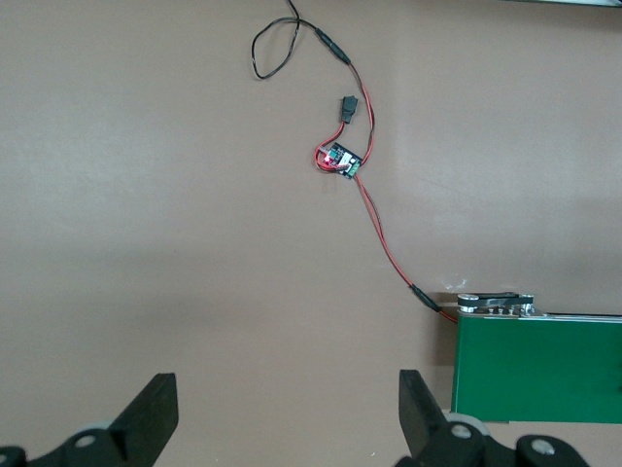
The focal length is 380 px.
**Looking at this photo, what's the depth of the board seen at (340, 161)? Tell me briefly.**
It's about 55 cm away.

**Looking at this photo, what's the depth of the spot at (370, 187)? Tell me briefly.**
It's about 57 cm away.

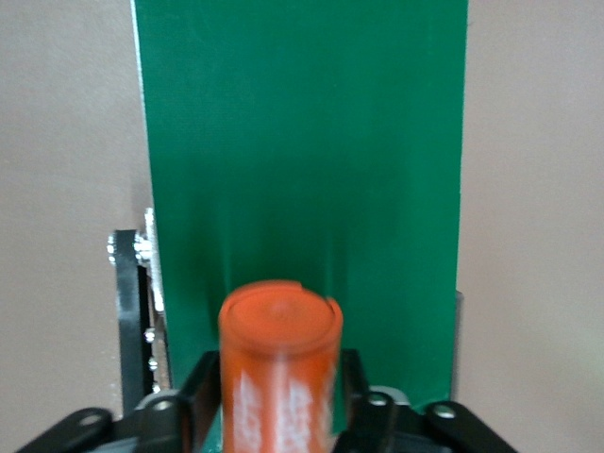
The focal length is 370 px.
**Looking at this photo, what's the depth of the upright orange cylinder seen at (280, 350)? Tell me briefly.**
It's about 13 cm away.

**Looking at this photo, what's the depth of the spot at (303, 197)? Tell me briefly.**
It's about 17 cm away.

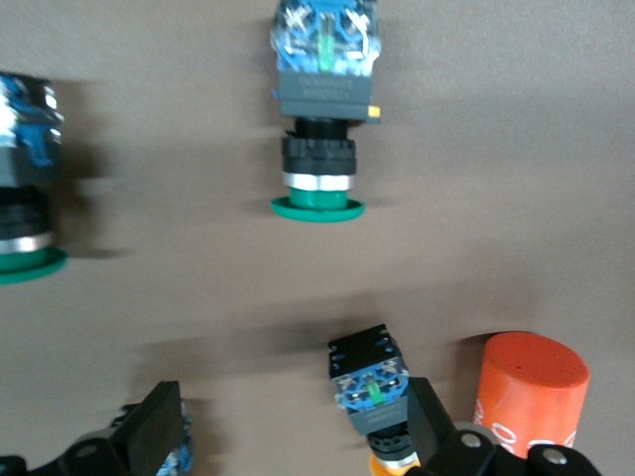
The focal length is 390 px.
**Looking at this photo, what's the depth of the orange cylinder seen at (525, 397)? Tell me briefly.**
It's about 17 cm away.

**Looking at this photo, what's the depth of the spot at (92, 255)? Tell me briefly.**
It's about 18 cm away.

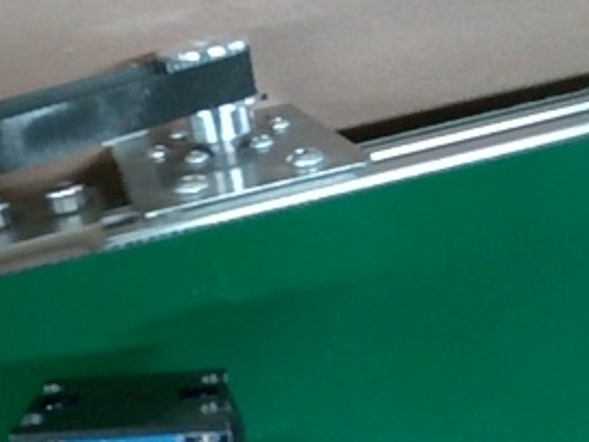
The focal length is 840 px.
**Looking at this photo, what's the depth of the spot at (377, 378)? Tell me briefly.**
It's about 19 cm away.

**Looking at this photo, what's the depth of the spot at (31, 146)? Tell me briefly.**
It's about 17 cm away.

